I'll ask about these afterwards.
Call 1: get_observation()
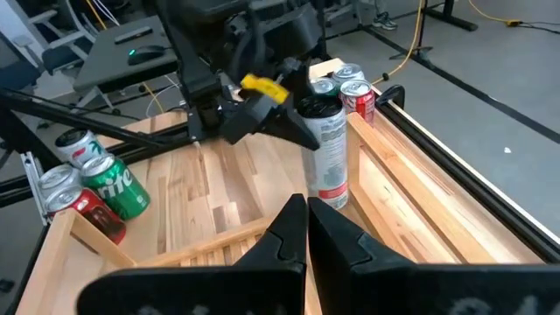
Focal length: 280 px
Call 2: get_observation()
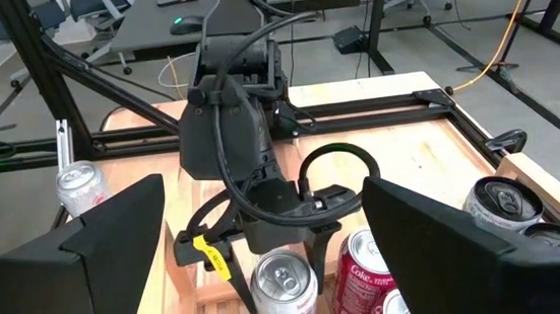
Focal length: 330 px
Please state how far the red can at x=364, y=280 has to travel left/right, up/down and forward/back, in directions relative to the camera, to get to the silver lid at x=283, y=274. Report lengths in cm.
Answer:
left 7.6 cm, up 0.2 cm and forward 0.8 cm
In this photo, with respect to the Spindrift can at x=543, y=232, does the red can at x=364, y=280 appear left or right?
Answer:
left
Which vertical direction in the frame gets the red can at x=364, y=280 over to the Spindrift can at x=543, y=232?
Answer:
up
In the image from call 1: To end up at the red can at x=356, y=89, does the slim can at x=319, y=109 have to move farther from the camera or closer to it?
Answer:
farther
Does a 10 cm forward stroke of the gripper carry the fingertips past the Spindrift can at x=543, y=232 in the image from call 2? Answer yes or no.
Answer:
no
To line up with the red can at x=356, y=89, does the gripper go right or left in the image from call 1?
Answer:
right
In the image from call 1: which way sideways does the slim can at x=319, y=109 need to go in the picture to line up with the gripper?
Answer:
left
